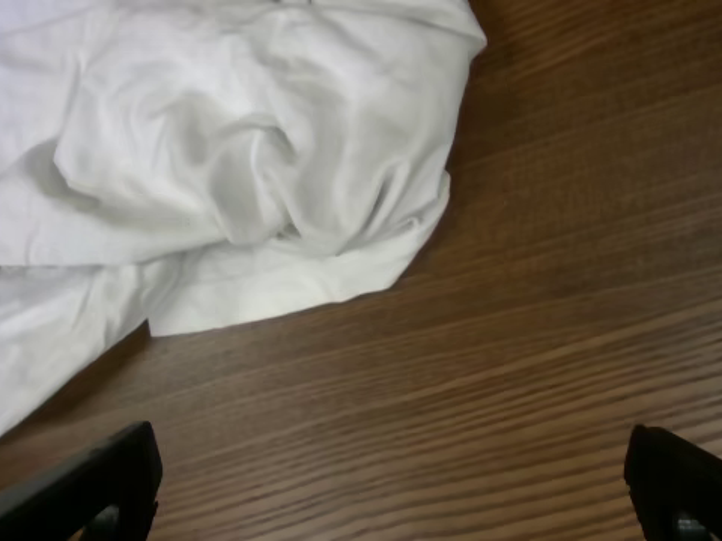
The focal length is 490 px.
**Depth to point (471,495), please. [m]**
around 0.229 m

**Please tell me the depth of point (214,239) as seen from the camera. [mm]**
around 237 mm

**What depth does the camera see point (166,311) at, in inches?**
around 10.2 in

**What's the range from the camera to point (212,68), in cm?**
around 22.7 cm

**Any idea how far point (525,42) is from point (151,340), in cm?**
around 23.3 cm

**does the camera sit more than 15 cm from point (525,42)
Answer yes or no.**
yes

